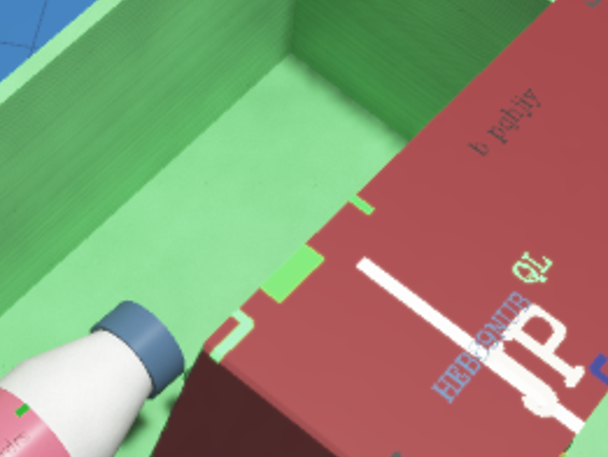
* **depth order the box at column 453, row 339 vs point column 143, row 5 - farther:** point column 143, row 5
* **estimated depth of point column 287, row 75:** 603 mm
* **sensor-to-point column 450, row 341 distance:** 259 mm
